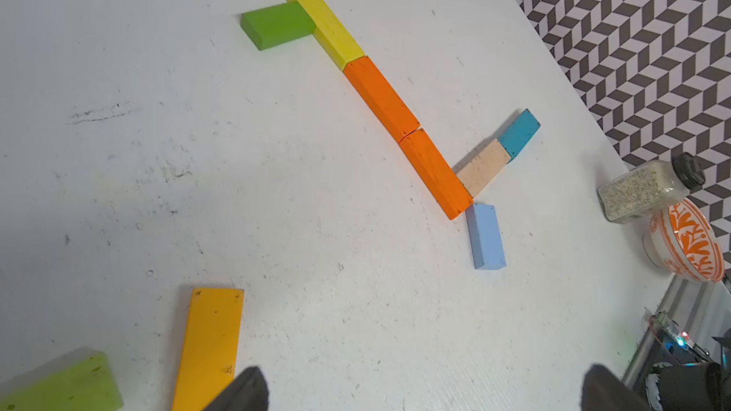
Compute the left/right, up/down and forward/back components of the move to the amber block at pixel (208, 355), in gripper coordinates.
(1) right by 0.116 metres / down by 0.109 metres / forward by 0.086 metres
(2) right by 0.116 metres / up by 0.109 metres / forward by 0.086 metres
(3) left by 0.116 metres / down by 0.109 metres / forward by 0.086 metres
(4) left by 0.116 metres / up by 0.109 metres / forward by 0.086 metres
3

